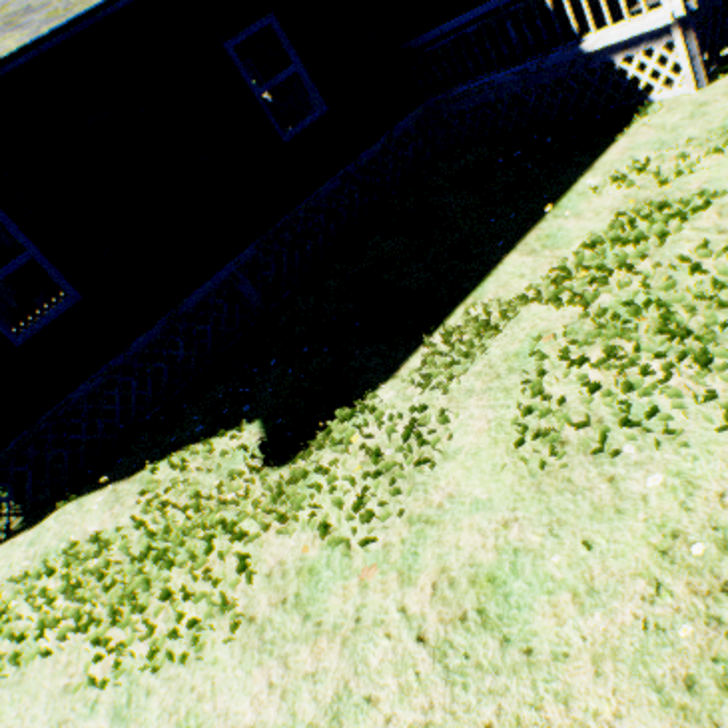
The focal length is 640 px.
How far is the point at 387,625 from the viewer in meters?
3.85

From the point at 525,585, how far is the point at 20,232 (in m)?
7.89

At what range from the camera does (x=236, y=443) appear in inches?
288

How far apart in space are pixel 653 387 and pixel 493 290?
125 inches

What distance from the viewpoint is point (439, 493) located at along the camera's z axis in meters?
4.52

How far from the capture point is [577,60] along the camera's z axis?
940 cm

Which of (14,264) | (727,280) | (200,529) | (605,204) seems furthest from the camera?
(14,264)

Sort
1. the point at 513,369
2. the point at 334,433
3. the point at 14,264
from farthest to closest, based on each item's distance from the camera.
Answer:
the point at 14,264, the point at 334,433, the point at 513,369

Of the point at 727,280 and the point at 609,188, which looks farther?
the point at 609,188

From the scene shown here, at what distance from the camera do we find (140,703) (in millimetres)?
4546

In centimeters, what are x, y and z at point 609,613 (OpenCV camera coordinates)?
(127, 129, 315)

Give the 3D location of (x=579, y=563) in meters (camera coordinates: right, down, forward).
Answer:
(1.22, 1.13, 3.46)

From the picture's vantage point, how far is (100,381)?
9.34 metres

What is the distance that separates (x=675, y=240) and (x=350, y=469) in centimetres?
342

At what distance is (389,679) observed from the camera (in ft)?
11.6

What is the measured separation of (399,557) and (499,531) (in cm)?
73

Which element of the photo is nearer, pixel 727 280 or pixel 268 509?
pixel 727 280

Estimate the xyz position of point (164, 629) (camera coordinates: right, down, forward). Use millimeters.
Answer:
(-1567, 2121, 5073)

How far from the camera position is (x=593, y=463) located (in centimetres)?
395

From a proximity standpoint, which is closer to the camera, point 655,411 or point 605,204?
point 655,411

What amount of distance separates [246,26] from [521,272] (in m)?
6.11

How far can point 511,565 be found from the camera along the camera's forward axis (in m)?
3.69

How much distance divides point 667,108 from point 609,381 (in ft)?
19.2
